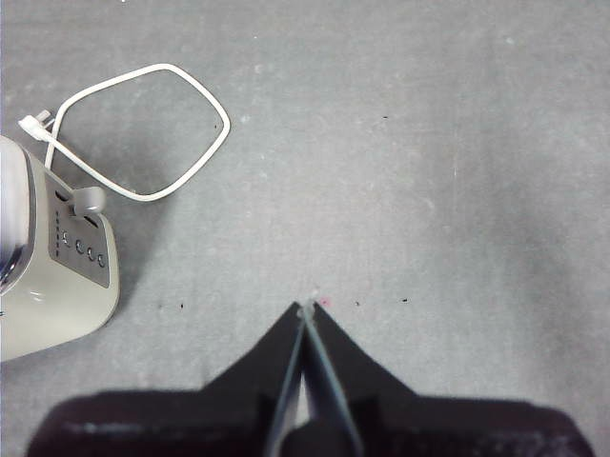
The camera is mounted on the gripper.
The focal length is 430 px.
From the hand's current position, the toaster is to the left.
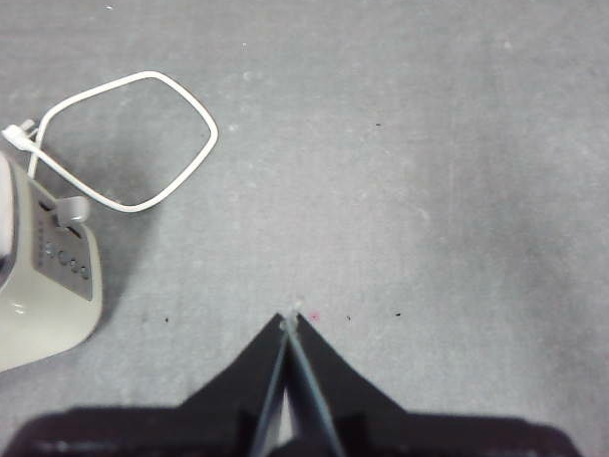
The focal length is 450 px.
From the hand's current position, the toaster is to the left.
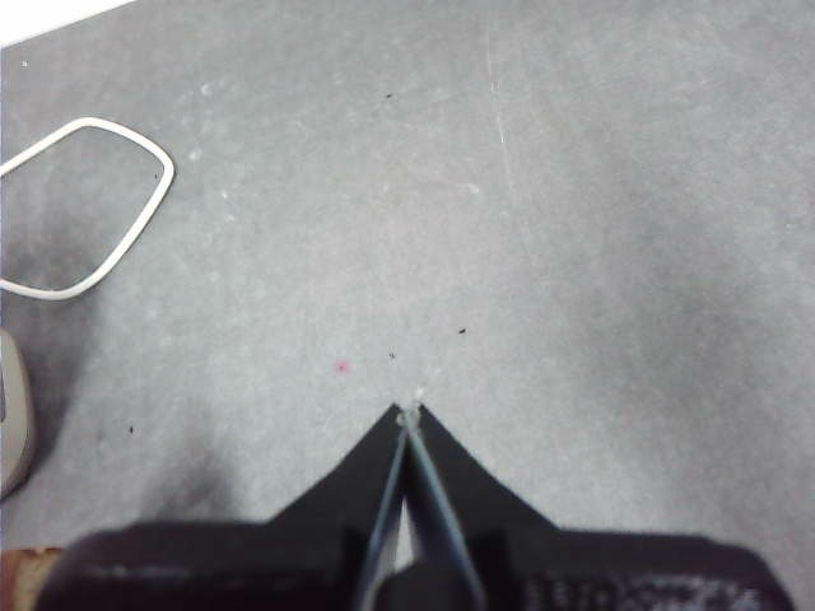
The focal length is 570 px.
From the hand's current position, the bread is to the left.
